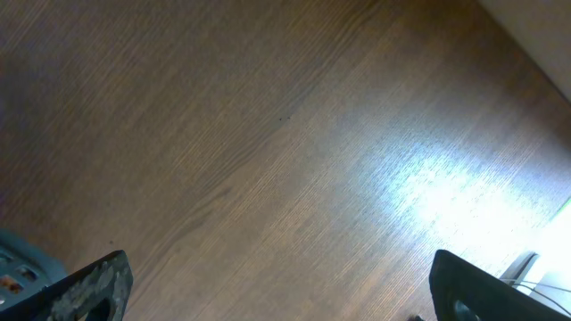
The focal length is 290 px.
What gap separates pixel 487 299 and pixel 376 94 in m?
0.318

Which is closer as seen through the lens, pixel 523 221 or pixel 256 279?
pixel 256 279

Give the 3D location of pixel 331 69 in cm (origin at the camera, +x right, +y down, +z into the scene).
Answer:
(5.8, -10.8, 34.8)

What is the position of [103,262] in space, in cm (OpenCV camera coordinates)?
(-5.1, 2.9, 8.2)

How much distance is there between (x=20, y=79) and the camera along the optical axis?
0.313m

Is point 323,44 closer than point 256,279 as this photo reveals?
Yes

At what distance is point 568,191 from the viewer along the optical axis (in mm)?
404

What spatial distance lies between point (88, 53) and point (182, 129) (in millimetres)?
130

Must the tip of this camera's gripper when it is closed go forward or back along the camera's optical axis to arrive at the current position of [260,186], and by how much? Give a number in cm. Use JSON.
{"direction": "forward", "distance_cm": 26.1}

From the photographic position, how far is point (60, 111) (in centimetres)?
32.1

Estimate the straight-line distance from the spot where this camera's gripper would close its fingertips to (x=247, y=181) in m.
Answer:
0.262

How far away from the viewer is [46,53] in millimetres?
313

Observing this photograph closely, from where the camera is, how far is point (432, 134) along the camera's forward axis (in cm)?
37.2

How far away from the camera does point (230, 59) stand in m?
0.334

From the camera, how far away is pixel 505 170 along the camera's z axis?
390mm

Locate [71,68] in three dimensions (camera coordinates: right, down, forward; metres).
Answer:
(-0.233, -0.101, 0.317)

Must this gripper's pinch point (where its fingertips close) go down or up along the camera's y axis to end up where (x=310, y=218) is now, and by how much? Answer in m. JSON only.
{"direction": "down", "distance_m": 0.039}

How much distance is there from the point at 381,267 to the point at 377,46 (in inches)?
11.26

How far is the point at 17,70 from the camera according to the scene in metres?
0.311

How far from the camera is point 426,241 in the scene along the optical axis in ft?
1.279

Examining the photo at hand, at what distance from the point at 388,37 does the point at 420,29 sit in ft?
0.140

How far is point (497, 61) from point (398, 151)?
0.173m

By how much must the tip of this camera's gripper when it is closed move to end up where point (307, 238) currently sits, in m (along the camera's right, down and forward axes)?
(0.031, 0.066, 0.276)

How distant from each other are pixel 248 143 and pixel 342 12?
0.191m

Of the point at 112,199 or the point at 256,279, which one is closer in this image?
the point at 112,199
